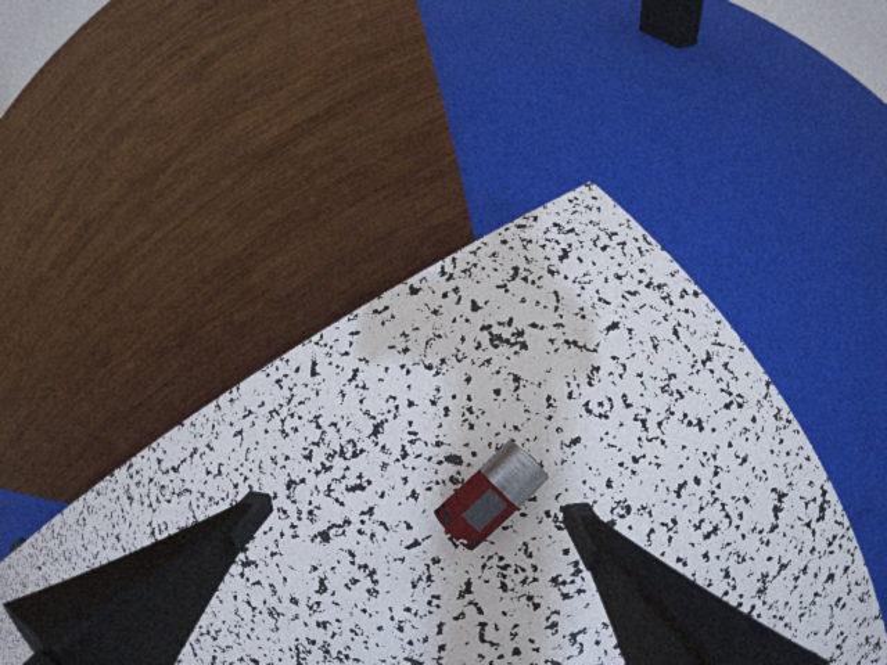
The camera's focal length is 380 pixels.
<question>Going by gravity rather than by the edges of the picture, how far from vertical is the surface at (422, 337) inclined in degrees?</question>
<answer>Roughly 90 degrees.</answer>
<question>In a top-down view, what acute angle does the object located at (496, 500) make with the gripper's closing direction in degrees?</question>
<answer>Roughly 44 degrees.</answer>
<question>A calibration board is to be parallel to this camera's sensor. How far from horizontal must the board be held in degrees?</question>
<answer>Roughly 27 degrees.</answer>
